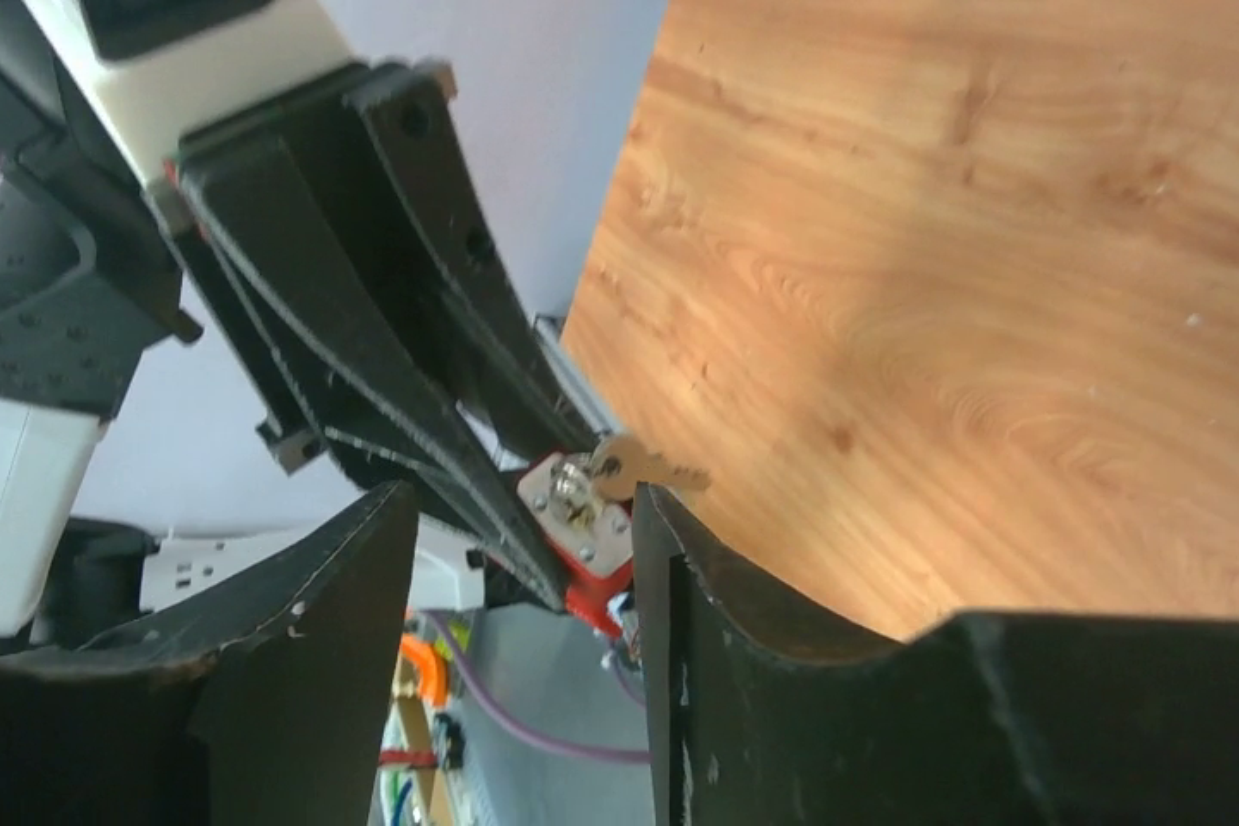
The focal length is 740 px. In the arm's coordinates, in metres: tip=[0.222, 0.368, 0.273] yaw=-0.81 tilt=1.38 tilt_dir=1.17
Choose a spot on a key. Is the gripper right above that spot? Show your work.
Key: pixel (623, 463)
Where the gripper would land: (1189, 532)
Gap right in the image ≈ -0.007 m
Gap up in the image ≈ 0.010 m
Image right, in the arm's axes = (cos(yaw), sin(yaw)) = (cos(-0.81), sin(-0.81)) = (0.689, -0.724)
Image up, in the arm's axes = (-sin(yaw), cos(yaw)) = (0.724, 0.689)
Move = gap right × image right + gap up × image up = -0.007 × (0.689, -0.724) + 0.010 × (0.724, 0.689) = (0.002, 0.012) m
New position = tip + move = (0.222, 0.368) + (0.002, 0.012) = (0.224, 0.380) m
Length of the move = √(0.002² + 0.012²) = 0.012 m
Lined up (within 0.02 m)? 0.012 < 0.02, so yes
